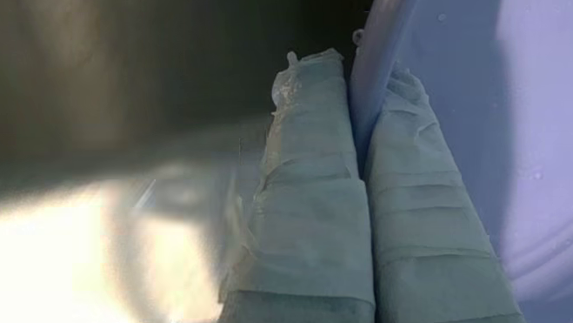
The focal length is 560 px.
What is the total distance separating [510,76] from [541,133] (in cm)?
3.3

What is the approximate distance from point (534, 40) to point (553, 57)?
0.042 feet

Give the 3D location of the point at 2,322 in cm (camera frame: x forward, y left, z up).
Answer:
(22.0, 10.8, -6.0)

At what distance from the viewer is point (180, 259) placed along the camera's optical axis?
226mm

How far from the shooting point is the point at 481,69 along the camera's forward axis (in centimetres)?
15.0

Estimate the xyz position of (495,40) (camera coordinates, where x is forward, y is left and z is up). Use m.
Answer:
(0.147, -0.056, 0.033)

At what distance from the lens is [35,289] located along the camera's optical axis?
213mm

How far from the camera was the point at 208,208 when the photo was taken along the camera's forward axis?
21.4 centimetres

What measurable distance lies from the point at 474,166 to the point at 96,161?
0.128 m

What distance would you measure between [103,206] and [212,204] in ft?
0.130

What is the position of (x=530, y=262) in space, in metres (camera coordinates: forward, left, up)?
(0.204, -0.088, -0.036)

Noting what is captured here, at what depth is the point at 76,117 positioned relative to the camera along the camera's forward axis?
0.224 metres

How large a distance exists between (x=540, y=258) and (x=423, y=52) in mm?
111

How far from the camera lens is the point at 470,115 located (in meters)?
0.158

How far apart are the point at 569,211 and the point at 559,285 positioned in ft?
0.091

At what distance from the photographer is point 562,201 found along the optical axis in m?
0.203

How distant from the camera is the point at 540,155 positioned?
186 mm

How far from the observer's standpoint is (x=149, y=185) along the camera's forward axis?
198 mm
